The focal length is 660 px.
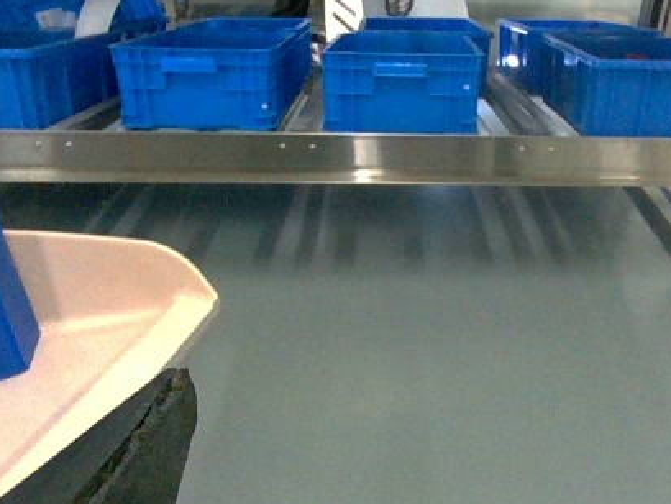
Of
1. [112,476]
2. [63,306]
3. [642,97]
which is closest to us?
[112,476]

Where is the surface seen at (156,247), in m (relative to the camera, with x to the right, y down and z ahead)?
(-0.083, -0.002, 0.317)

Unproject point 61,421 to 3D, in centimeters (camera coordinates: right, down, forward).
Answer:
(-9.5, 5.9, 24.0)

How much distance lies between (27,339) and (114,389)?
0.206 feet

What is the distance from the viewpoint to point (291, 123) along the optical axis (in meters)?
1.444

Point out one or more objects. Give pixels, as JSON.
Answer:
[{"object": "grey floor", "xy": [489, 412]}, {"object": "silver steel shelf rail", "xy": [356, 155]}]

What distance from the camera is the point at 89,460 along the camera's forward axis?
0.266ft

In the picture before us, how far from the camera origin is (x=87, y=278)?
0.308m

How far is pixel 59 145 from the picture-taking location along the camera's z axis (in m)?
1.388

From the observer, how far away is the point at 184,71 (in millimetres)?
1386

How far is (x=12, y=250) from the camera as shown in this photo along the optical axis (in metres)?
0.304

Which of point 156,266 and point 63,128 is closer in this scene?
point 156,266

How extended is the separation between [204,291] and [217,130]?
112.4cm

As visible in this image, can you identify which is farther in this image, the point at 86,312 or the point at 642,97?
the point at 642,97

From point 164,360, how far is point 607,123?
4.330 feet

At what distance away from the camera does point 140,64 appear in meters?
1.385

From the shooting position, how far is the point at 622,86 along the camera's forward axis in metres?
1.325

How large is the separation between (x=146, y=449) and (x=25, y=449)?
185 mm
